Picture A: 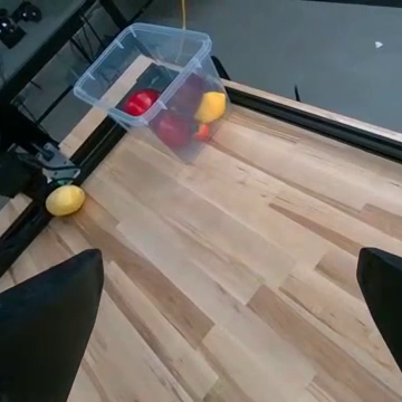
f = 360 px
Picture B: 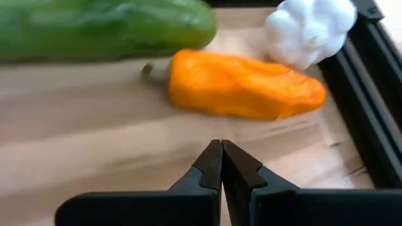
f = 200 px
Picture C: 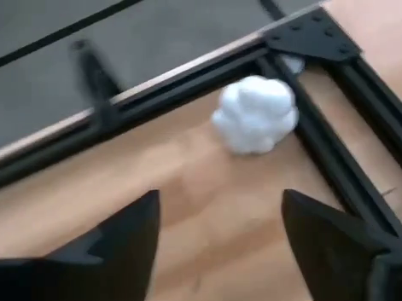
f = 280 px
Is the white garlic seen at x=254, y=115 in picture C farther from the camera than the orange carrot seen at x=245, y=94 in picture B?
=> Yep.
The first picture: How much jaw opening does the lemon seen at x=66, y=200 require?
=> 0.082 meters.
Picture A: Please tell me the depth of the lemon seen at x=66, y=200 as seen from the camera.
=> 0.711 meters.
